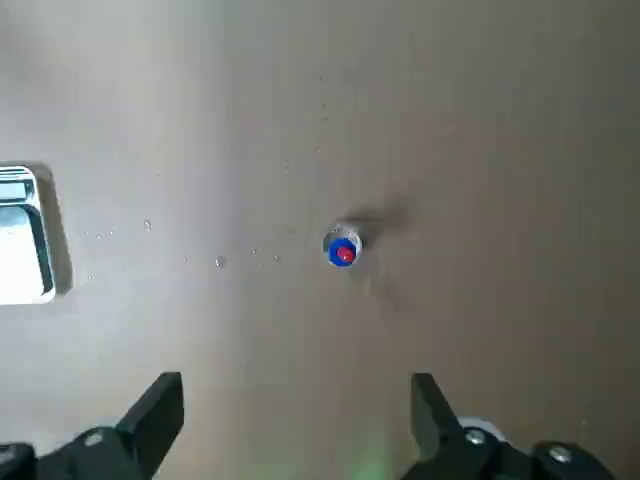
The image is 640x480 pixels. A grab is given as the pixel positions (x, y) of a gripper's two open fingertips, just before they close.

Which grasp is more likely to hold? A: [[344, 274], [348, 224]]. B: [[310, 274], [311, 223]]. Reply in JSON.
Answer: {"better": "A", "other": "misses"}

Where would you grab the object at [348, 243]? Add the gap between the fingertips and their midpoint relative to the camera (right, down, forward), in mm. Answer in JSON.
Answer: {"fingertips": [[316, 249], [368, 248]], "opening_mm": 67, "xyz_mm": [27, 9, 502]}

